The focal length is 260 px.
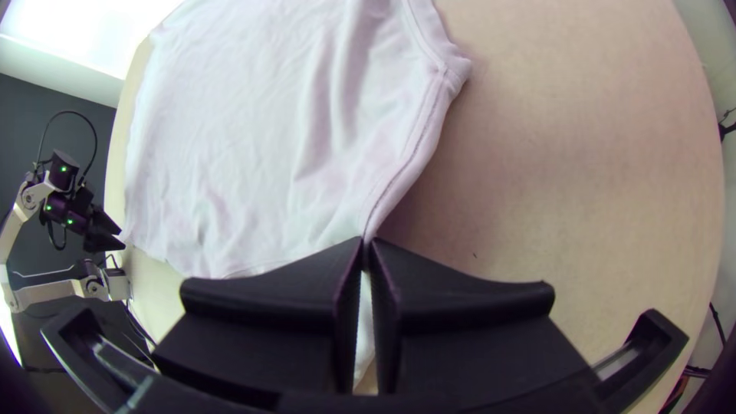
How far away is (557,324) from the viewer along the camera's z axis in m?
0.121

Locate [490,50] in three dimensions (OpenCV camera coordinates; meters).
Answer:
(0.090, -0.090, 0.161)

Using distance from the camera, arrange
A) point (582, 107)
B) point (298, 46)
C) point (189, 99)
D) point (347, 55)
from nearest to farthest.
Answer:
1. point (582, 107)
2. point (347, 55)
3. point (298, 46)
4. point (189, 99)

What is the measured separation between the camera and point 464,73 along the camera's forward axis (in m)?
0.164

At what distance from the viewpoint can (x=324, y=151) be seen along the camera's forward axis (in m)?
0.198

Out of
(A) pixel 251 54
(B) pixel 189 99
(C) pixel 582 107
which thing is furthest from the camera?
(B) pixel 189 99

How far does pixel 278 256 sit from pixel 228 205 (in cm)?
8.1

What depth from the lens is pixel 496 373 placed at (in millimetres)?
27

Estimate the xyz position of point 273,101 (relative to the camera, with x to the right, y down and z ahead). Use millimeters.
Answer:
(-87, -68, 228)

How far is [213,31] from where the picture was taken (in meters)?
0.304

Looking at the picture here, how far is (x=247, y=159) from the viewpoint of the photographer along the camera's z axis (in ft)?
0.758

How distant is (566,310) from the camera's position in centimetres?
12.1

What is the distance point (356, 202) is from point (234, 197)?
0.448 ft

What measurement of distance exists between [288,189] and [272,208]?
0.076ft

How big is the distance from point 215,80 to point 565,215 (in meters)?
0.373

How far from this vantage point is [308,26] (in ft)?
0.739

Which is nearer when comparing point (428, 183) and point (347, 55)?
point (428, 183)

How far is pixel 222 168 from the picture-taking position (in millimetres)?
245

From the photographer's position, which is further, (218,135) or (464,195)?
(218,135)

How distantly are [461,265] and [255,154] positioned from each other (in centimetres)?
19.5

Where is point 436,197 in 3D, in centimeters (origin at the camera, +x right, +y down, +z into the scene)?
(4.5, 1.5, 16.6)

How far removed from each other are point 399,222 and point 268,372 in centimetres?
14.8

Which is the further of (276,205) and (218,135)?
(218,135)
